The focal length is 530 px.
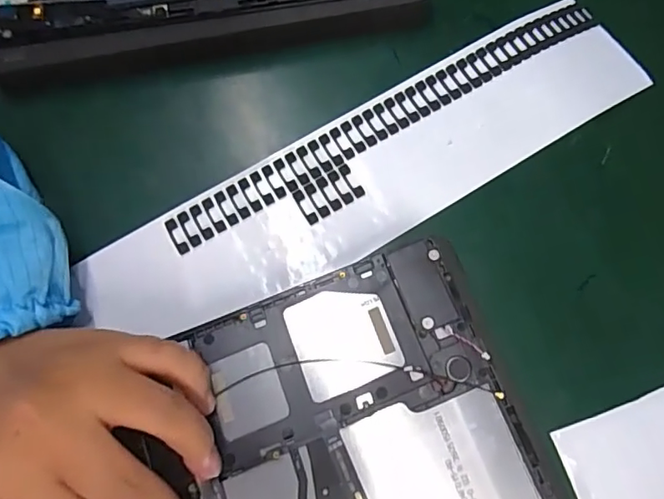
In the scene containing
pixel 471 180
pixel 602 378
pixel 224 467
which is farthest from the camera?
pixel 471 180

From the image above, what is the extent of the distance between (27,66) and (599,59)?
0.32m

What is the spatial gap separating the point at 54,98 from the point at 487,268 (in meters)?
0.25

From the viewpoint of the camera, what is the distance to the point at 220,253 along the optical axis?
275mm

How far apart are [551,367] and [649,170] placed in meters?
0.12

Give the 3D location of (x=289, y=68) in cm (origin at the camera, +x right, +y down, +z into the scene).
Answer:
(-2.4, -10.6, 29.9)

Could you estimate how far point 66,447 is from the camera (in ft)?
0.64

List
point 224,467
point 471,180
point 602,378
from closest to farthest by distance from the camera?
point 224,467
point 602,378
point 471,180

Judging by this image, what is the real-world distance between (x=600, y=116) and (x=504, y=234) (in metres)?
0.09

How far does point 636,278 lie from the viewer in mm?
259

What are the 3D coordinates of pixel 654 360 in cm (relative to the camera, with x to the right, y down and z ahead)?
(15.1, 5.1, 24.9)

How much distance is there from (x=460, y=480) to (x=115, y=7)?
0.29 m

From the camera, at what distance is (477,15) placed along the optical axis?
29.3 cm

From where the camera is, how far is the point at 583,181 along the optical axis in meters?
0.27

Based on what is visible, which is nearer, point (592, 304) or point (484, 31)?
point (592, 304)

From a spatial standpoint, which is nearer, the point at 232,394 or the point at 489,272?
the point at 232,394

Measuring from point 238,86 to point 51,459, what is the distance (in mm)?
199

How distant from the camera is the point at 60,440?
7.60 inches

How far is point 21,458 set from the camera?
18.9 cm

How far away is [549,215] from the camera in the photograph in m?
0.27

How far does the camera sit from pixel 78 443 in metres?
0.19

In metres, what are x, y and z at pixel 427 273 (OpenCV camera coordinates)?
(0.043, 0.010, 0.240)
